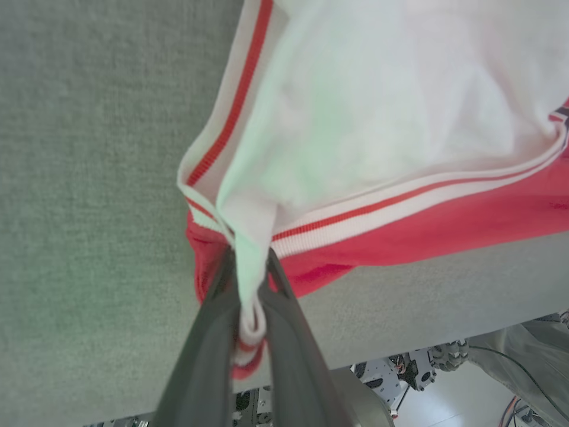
Find the distance between pixel <435, 72> and pixel <253, 102>. Measure in millimetres. Number only. 68
What depth would a depth sensor at the camera report for pixel <117, 179> in millimetres? Number only. 86
Report the depth value at pixel <26, 392>. Measure in millimetres. Number only. 110
